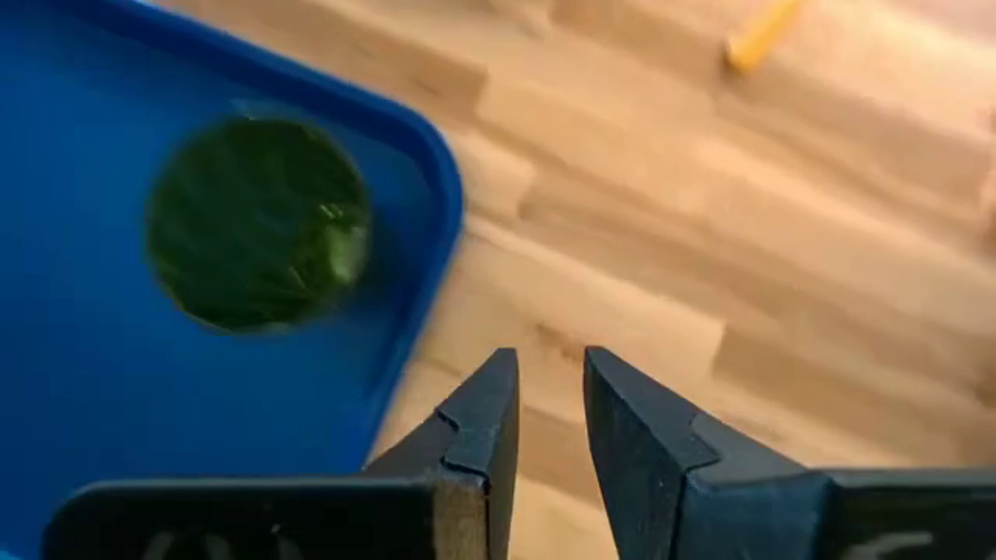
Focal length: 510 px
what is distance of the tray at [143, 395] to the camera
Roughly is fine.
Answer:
31 centimeters
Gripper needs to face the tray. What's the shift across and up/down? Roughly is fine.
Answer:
left by 24 centimeters / down by 12 centimeters
